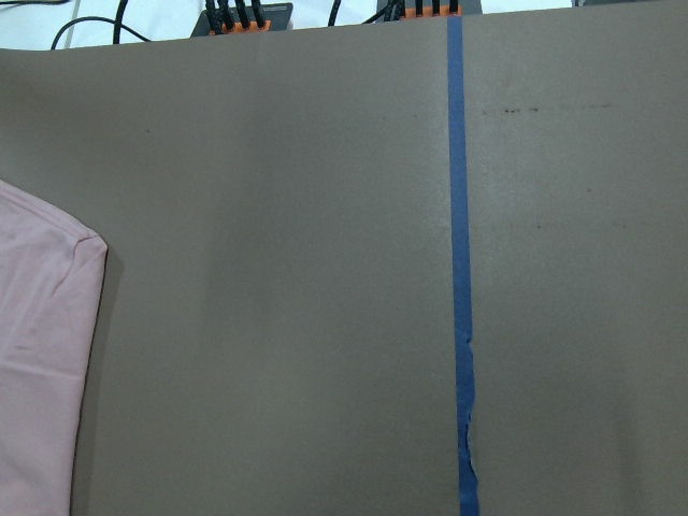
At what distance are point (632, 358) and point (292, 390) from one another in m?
0.188

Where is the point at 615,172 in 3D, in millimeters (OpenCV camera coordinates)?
(163, -51, 299)

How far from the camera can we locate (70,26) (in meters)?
0.540

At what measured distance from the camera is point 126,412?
297mm

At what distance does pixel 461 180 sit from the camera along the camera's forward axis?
311 mm

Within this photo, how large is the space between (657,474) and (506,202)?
16.4 centimetres

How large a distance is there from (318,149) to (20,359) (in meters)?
0.234

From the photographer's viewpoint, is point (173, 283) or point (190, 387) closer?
point (190, 387)

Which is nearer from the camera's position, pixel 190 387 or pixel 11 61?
pixel 190 387

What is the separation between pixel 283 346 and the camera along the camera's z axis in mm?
296

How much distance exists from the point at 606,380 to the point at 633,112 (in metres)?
0.167

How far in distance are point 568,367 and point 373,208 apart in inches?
5.69

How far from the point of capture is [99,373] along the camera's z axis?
0.308m

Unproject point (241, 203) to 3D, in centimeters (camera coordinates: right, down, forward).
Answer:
(-6.9, -3.5, 32.8)

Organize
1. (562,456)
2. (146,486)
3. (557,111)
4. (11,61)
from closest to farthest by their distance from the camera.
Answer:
1. (562,456)
2. (146,486)
3. (557,111)
4. (11,61)

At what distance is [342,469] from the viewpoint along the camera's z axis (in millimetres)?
271

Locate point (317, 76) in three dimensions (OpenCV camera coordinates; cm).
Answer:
(-1.9, -12.6, 34.9)

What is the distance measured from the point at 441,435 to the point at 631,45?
276 millimetres

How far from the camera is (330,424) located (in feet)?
0.916

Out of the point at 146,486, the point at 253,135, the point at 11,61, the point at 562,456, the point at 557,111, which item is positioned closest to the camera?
the point at 562,456

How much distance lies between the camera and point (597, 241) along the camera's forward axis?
28.9 centimetres

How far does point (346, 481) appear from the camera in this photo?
0.883ft

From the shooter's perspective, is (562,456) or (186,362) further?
(186,362)
